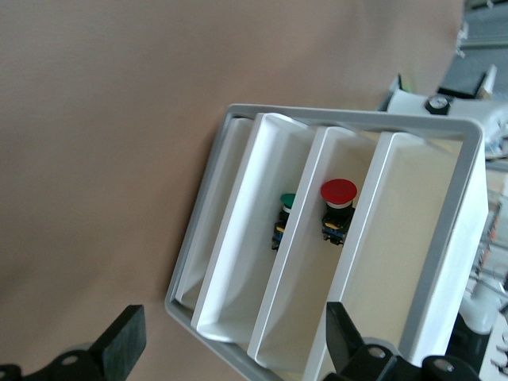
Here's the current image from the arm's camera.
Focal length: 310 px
How far left or right, up or down, and forward or back must the fingertips move to reach the red-capped button at (338, 198)? [millimeters] Answer in JSON. Count right and up and forward as positive.
Answer:
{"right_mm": 97, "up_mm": 43, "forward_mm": 165}
